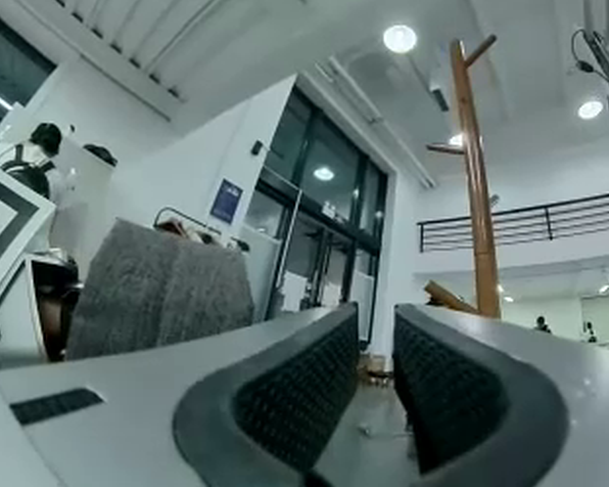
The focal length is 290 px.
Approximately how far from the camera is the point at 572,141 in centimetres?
398.3

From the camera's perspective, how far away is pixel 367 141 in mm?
5259

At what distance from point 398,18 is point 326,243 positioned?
12.725 ft

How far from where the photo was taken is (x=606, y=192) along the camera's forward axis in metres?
3.40

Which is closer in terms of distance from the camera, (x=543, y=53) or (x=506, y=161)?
(x=543, y=53)

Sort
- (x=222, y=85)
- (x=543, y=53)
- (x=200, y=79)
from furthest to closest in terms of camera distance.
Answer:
1. (x=543, y=53)
2. (x=200, y=79)
3. (x=222, y=85)

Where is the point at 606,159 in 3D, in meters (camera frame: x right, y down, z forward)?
(5.290, -1.122, 3.431)

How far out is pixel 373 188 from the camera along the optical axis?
5.91 meters

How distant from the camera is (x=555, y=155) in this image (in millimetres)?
4248

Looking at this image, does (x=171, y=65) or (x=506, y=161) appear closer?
(x=171, y=65)

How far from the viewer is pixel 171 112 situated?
9.262 feet

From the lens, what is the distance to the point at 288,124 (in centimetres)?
432.2

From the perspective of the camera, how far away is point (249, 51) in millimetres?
1870

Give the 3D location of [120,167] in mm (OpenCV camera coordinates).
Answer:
(-1748, -613, 2594)

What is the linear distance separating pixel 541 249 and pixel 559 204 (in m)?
0.88

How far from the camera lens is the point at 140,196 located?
273.2 cm

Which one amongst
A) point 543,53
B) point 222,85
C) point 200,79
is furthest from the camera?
point 543,53

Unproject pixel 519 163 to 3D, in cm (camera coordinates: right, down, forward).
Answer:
(430.1, -140.4, 478.1)

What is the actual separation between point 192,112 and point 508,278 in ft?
18.47

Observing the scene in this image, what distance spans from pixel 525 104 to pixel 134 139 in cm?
571.2

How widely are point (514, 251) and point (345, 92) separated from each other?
4187mm

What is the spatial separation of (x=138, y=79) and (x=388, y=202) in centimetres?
501.9

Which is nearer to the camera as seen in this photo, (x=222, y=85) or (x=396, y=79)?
(x=222, y=85)
